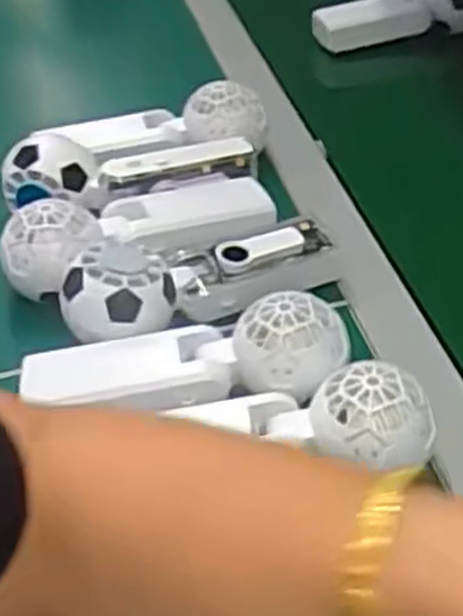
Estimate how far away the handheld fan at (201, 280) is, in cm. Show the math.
Edges: (58, 298), (333, 252)
Actual size: about 16.5 cm
Size in pixels = sqrt((333 - 58)^2 + (298 - 252)^2) = 279 px
Focal length: about 880 px
Distance from the camera = focal length * actual size / size in pixels = 880 * 16.5 / 279 = 52.0 cm
